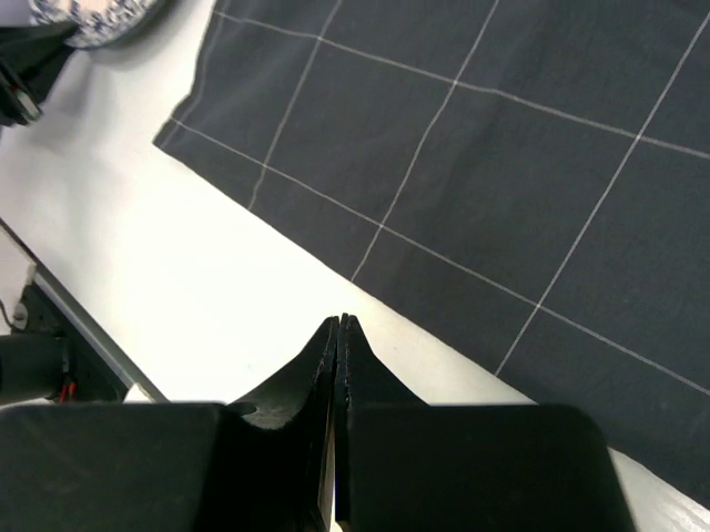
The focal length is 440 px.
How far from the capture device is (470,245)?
0.228 metres

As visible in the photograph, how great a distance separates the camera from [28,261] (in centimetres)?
45.6

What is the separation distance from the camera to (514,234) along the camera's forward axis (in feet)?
0.711

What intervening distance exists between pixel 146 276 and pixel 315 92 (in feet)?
0.684

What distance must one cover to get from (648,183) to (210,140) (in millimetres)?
280

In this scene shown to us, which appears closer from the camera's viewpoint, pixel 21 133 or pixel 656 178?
pixel 656 178

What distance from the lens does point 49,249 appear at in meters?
0.447

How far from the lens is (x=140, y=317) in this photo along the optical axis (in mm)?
368

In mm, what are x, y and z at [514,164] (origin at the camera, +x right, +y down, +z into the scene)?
(78, -52, 216)

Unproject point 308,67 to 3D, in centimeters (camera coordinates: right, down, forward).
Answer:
(-3.1, -13.1, 28.2)

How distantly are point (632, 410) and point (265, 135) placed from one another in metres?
0.263

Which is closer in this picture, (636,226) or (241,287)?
(636,226)

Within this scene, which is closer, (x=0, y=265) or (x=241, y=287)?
(x=241, y=287)

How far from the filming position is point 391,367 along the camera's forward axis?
25.1 cm

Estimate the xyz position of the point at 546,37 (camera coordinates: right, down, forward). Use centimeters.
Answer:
(9.1, -11.2, 20.9)

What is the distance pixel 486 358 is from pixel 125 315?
308mm

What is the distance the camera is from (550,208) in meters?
0.208

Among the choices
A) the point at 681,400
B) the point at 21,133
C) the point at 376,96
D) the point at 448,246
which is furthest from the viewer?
the point at 21,133

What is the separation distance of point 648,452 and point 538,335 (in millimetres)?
65

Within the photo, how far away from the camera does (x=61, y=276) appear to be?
43.3 centimetres

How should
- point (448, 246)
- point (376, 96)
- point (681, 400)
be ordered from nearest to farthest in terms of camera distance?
1. point (681, 400)
2. point (448, 246)
3. point (376, 96)

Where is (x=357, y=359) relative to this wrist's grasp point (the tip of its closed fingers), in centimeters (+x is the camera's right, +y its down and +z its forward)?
(0.5, 0.2, -4.6)

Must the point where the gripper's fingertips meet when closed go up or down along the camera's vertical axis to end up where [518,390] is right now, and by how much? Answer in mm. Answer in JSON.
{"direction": "down", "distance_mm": 41}

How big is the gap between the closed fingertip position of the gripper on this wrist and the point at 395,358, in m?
0.109

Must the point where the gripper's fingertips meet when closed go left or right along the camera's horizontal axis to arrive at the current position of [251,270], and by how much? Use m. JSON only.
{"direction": "left", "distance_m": 0.068}

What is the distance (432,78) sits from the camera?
0.239m

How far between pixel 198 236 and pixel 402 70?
0.627ft
